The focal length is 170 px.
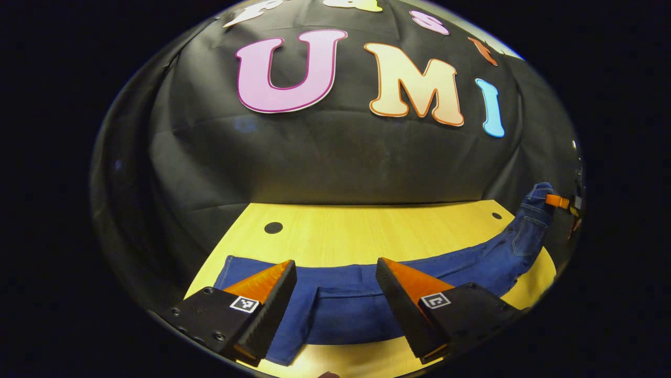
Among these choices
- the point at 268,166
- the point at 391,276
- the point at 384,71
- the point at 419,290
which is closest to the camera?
the point at 419,290

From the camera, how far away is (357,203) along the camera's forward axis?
1.772ft

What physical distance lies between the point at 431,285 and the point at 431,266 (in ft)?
0.910

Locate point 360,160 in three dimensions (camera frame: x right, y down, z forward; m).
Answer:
(0.070, -0.098, 0.446)

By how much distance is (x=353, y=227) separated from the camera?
17.63 inches

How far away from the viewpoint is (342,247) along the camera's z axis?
0.379m

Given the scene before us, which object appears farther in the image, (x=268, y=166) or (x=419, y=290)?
(x=268, y=166)

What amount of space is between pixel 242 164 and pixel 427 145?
55.0 centimetres

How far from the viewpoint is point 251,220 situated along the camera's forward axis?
477 millimetres

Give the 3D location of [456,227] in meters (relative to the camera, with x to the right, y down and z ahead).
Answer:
(0.374, 0.124, 0.407)

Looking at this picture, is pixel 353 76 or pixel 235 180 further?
pixel 235 180

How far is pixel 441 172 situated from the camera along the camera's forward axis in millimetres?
463

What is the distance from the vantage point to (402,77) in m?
0.314

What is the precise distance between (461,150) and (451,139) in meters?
0.065

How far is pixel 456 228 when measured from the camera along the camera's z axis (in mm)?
403

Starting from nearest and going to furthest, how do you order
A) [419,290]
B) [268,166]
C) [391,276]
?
1. [419,290]
2. [391,276]
3. [268,166]

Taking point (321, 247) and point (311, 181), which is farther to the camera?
point (311, 181)

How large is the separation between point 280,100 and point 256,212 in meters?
0.399

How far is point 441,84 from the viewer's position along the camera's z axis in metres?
0.313

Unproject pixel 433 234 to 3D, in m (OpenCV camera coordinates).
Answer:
(0.273, 0.133, 0.394)

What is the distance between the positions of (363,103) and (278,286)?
431 mm

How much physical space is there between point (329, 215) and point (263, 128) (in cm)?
34.2

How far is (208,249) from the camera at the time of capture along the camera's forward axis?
0.607m
